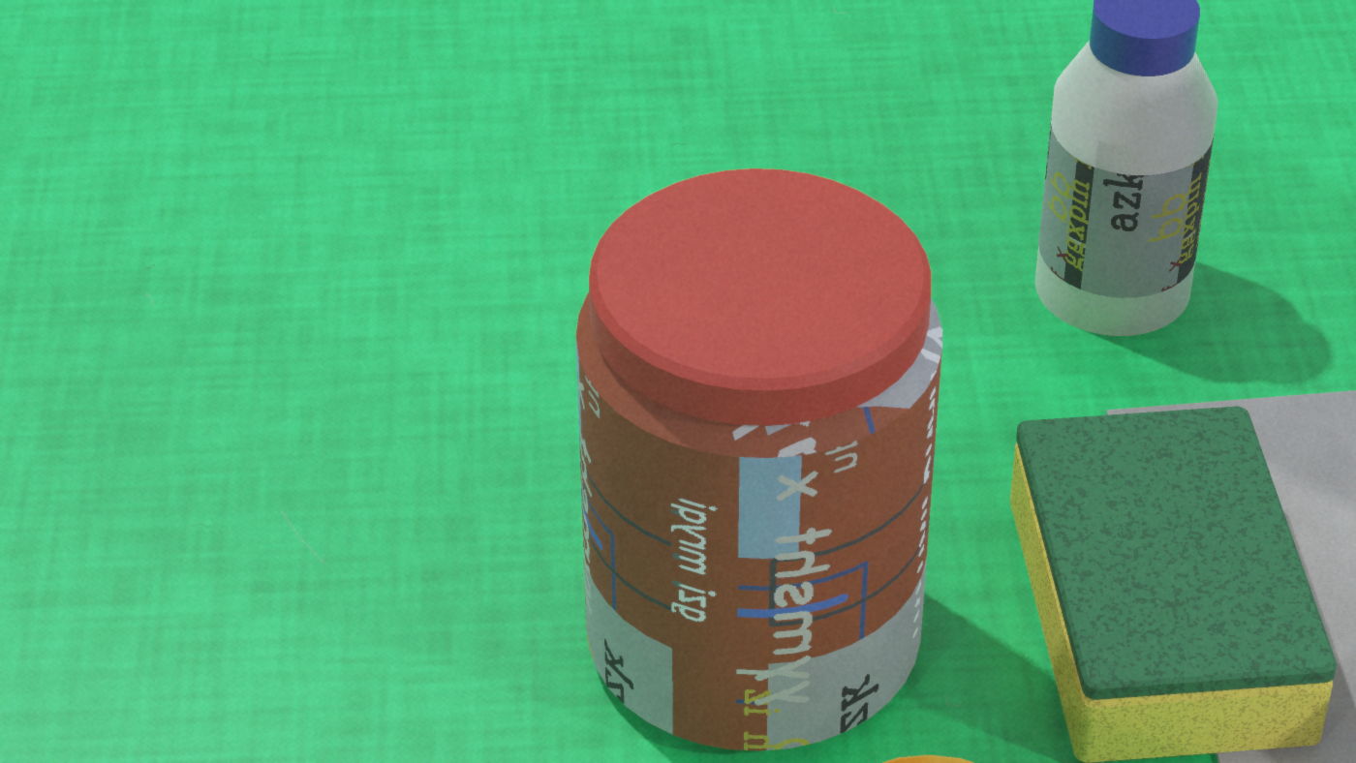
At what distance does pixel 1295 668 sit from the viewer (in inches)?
29.41

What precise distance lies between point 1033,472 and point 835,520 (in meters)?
0.106

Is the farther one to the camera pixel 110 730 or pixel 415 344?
pixel 415 344

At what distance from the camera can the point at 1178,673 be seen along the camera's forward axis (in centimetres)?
74.6

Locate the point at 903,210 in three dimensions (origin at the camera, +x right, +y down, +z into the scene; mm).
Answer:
(71, -54, 935)

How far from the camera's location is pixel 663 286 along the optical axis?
70.8 cm

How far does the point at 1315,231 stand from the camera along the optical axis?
927 millimetres

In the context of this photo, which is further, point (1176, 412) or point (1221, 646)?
point (1176, 412)

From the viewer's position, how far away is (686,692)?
0.753 m

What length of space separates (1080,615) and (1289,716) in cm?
5.9

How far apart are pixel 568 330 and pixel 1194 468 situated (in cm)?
19.9

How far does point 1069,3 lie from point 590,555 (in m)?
0.350

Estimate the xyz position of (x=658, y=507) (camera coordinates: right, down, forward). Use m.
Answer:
(-0.005, 0.030, 0.714)

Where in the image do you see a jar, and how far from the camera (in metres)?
(756, 456), 0.693 metres

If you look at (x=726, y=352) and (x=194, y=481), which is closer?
(x=726, y=352)

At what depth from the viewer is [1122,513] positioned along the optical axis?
788 mm

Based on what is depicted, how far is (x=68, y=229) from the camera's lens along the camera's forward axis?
3.050 feet

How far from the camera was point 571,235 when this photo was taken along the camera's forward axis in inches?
36.48
